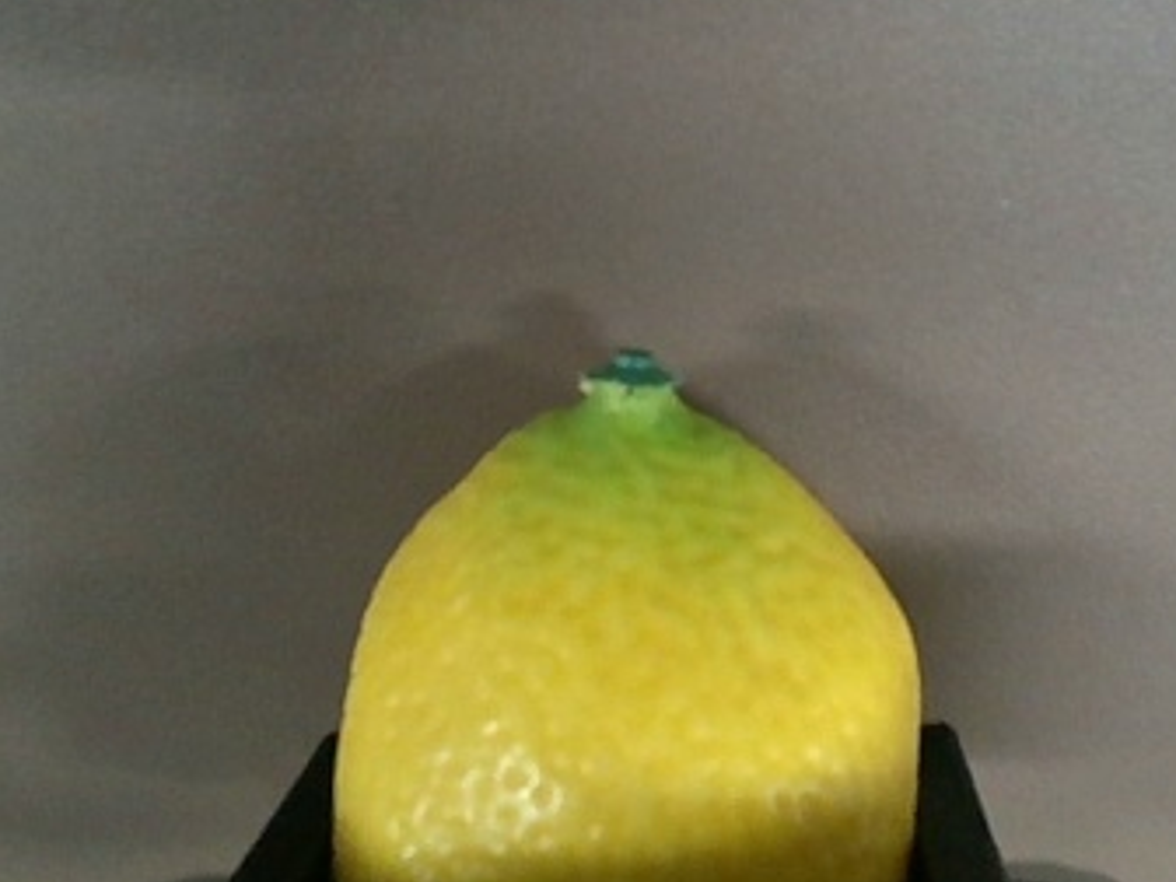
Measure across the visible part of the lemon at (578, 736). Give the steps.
Physical size ≈ 5.4 cm
Endpoints: (341, 736), (915, 736)
Size in the image = 915 - 341 = 574 px
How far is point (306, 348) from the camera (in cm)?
14.8
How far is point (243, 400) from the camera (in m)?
0.151
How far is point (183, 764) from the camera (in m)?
0.169
